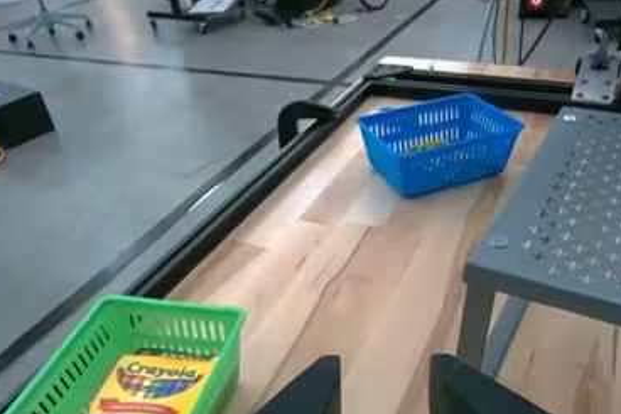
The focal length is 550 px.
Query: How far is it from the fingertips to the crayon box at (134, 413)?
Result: Roughly 27.6 centimetres.
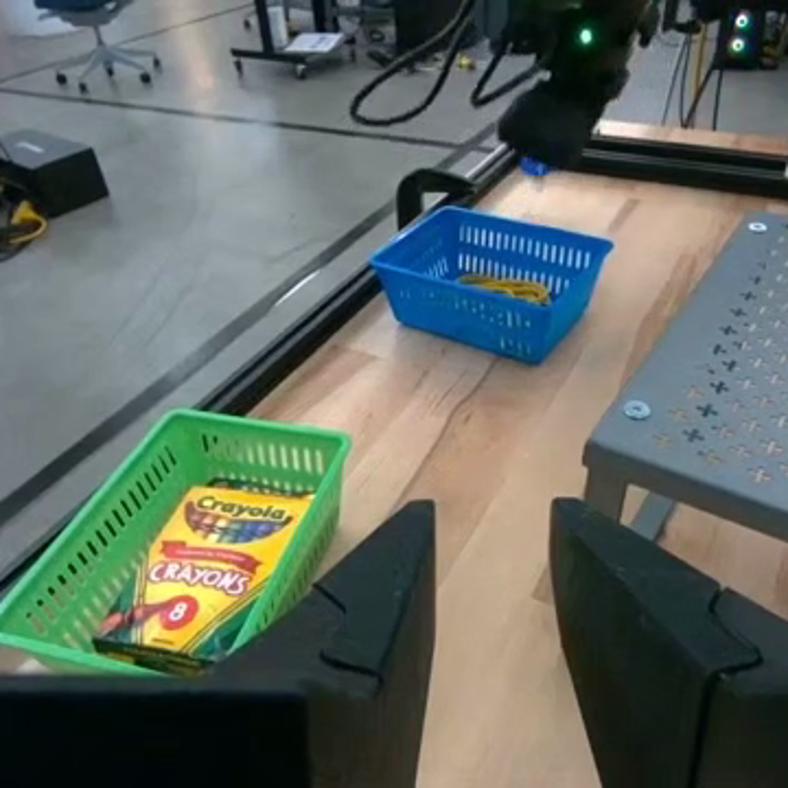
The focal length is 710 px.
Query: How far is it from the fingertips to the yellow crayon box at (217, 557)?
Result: Roughly 27.0 centimetres.
